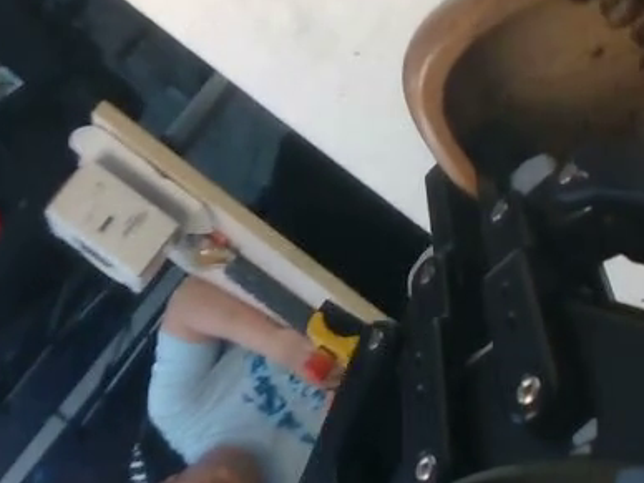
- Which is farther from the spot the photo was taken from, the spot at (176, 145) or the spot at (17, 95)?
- the spot at (17, 95)
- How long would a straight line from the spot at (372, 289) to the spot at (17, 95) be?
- 1.07 meters
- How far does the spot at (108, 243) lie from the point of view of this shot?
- 1.28 meters
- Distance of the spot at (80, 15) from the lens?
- 2.13 meters
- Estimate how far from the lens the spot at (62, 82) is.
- 2.17 meters
